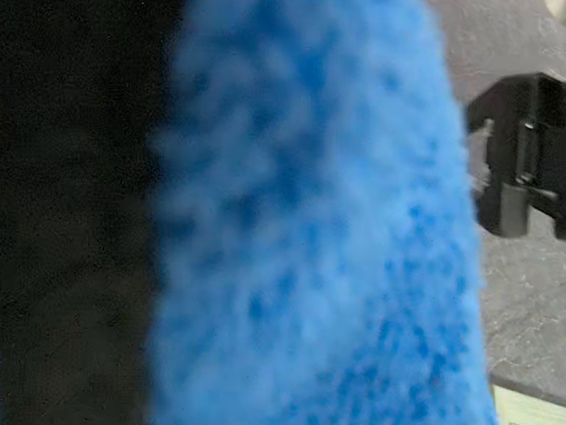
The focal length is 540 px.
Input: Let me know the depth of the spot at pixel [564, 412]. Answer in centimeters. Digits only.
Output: 35.1
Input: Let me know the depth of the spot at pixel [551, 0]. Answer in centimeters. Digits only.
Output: 24.1
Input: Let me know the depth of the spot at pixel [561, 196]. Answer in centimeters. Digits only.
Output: 21.5
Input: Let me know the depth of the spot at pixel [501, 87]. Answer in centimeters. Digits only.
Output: 21.8
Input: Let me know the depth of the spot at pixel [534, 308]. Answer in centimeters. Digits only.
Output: 39.3
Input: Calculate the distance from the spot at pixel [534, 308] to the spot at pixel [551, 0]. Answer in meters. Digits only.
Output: 0.229
